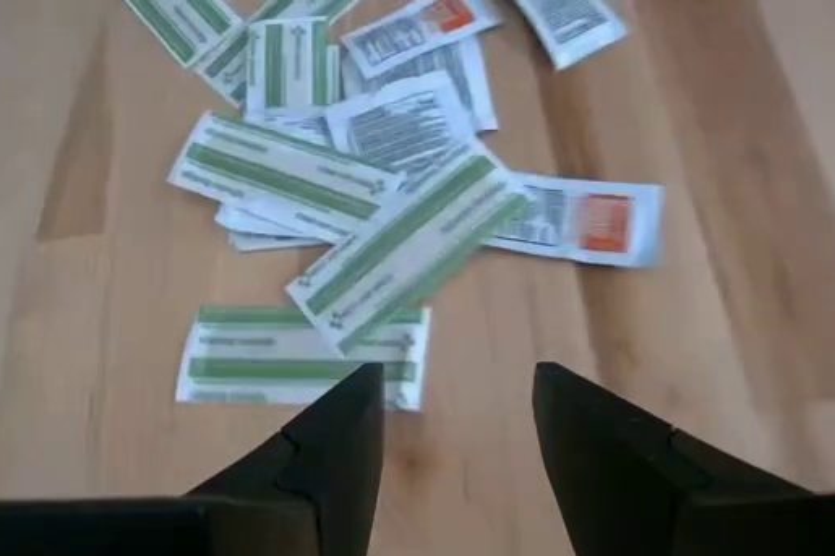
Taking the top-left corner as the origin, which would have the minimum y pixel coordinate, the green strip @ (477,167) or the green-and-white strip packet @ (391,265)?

the green strip

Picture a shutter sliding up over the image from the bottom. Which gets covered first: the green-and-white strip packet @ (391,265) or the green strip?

the green-and-white strip packet

